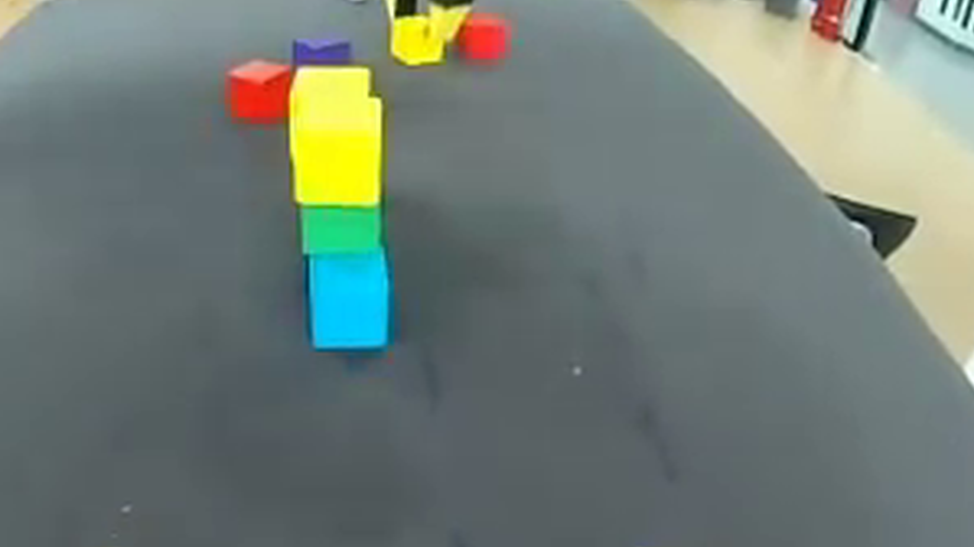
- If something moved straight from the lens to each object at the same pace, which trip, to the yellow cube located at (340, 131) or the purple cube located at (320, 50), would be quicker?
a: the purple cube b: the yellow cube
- b
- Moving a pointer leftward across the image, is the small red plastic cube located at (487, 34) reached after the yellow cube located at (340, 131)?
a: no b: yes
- a
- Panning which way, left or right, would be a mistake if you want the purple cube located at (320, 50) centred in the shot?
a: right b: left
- a
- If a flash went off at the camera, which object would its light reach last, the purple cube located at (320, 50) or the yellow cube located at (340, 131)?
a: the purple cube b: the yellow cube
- a
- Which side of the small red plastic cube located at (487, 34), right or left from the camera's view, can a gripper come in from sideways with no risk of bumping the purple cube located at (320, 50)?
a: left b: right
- b
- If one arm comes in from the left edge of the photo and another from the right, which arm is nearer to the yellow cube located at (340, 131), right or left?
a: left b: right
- a
